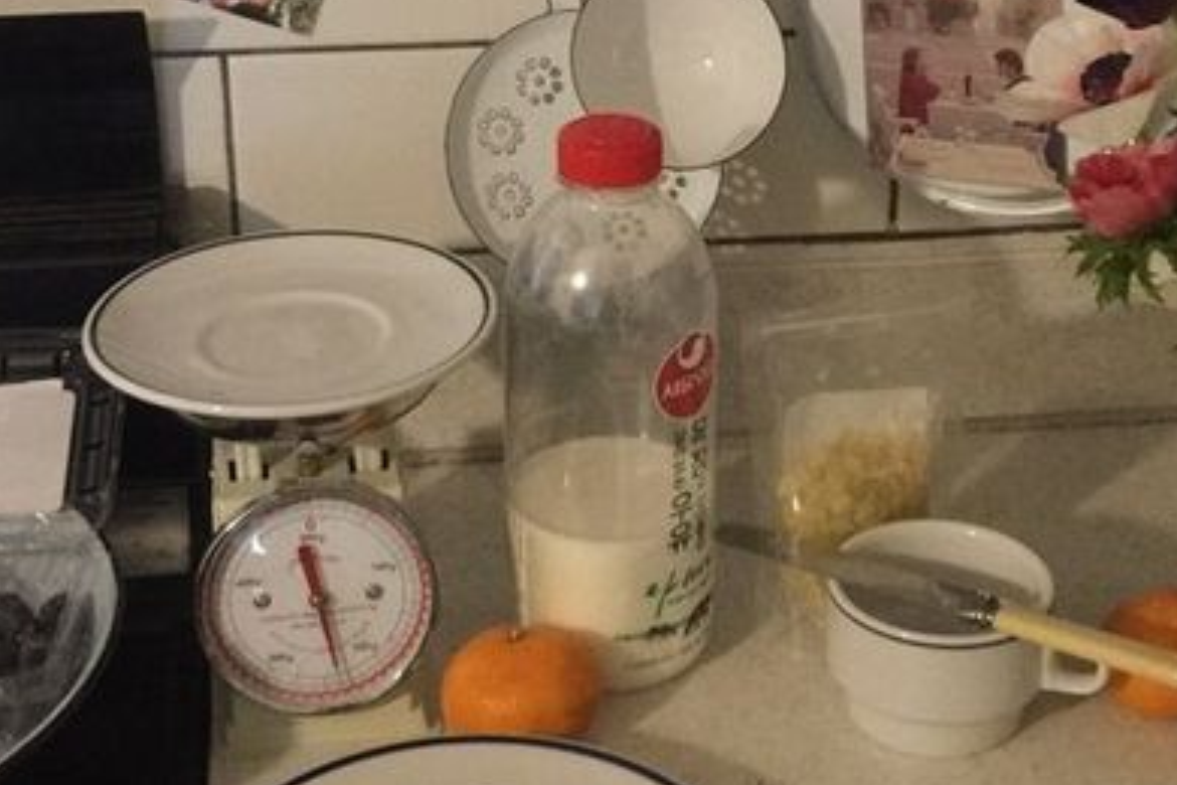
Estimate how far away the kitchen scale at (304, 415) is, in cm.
107.3
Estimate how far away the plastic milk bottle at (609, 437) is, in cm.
110.5
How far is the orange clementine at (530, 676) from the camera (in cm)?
104.7
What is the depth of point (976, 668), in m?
1.046
